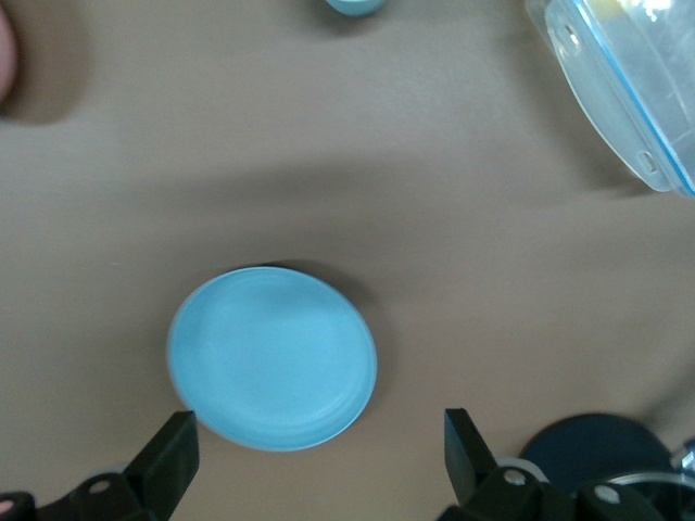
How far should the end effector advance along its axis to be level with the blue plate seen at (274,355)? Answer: Roughly 0.255 m ahead of the tips.
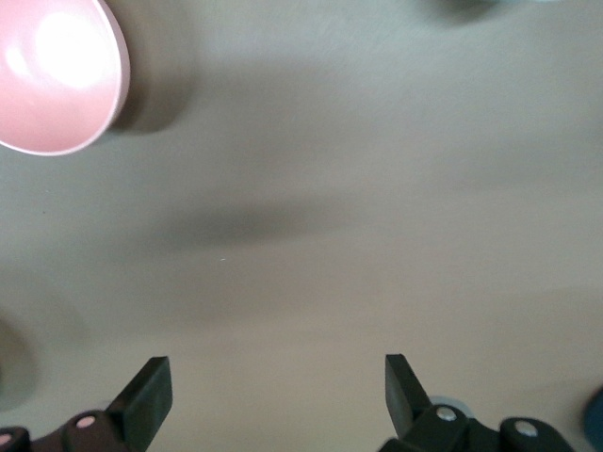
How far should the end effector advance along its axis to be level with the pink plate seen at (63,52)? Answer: Roughly 0.142 m ahead of the tips.
